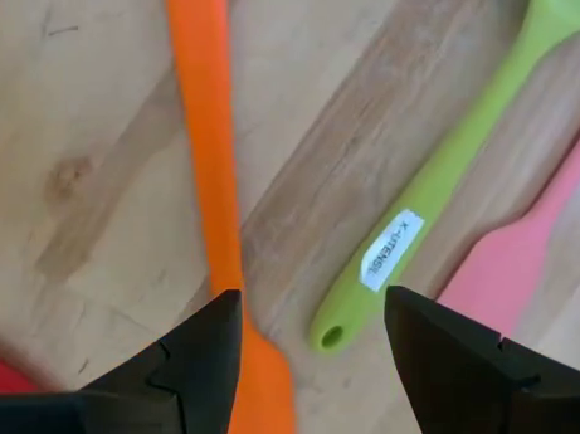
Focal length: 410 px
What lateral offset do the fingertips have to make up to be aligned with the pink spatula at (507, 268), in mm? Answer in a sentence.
The horizontal offset in the image from the tool tip to the pink spatula at (507, 268) is 81 mm right.

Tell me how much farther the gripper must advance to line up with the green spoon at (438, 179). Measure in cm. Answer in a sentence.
Measured along the approach axis, the fingertips are short of the green spoon at (438, 179) by 3.9 cm.

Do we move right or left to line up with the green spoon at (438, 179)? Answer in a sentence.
In the photo, the green spoon at (438, 179) is found to the right of the gripper.

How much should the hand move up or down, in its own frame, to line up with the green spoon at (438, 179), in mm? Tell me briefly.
It's 25 mm up.

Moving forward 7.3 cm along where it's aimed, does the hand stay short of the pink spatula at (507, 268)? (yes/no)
no

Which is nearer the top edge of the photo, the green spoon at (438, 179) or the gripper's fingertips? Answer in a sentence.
The green spoon at (438, 179) is nearer the top of the photo than the gripper's fingertips.

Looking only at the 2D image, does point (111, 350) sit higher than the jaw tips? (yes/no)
No.

